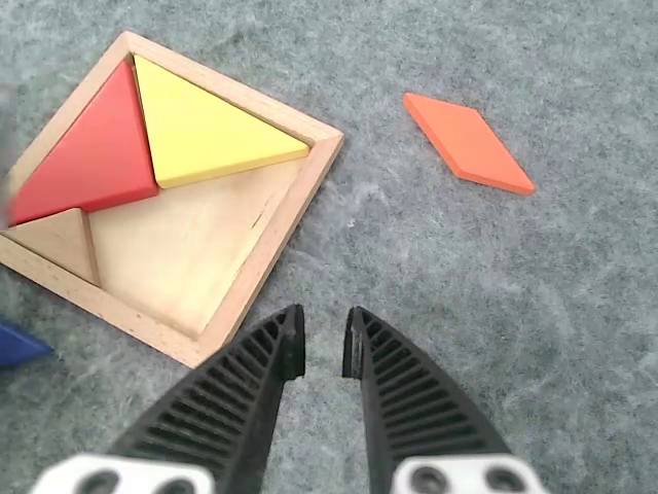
Tell me how far into the scene point (x=262, y=247) sits, measured from the camera. Measure in centimetres.

20.3 cm

I want to know how far point (x=372, y=169) is from the camera. Measure in centimetres.

22.2 cm

Depth of point (x=559, y=261) from the viewer, in centimetres?

21.1 cm

Could you work out the distance between point (x=43, y=452) and point (x=559, y=261), in centimetres?

23.0 cm

Estimate the camera's range to point (x=67, y=233). Measure in centimetres.

20.0 cm

